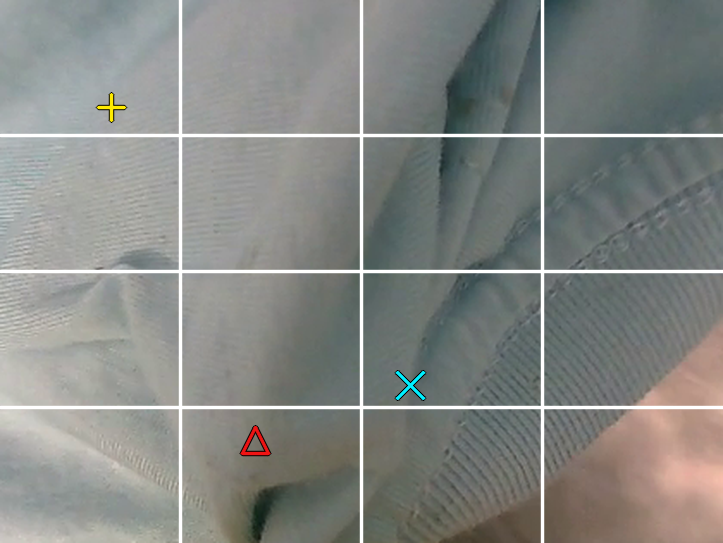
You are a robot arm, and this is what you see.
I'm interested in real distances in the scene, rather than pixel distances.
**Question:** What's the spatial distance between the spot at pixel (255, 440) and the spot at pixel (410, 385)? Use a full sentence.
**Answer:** The distance from the spot at pixel (255, 440) to the spot at pixel (410, 385) is 1.9 cm.

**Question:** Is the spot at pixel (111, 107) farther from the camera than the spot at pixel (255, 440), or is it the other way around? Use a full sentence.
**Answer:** Of the spot at pixel (111, 107) and the spot at pixel (255, 440), the one sitting further away is the spot at pixel (111, 107).

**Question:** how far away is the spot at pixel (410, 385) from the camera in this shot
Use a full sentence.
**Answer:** From the lens, the spot at pixel (410, 385) is about 7.8 cm away.

